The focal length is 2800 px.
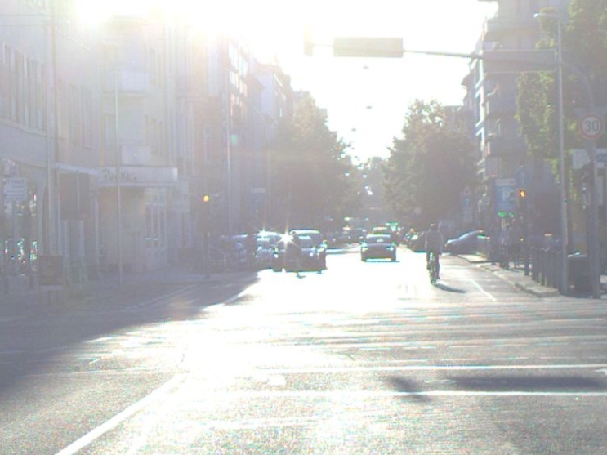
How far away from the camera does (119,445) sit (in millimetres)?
20820

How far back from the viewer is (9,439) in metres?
22.4

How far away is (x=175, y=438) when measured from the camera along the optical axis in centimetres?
2182

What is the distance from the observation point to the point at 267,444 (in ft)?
67.6

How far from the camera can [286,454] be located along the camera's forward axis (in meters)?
19.8

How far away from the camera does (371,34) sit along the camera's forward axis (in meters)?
63.6

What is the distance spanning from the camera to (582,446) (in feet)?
67.6
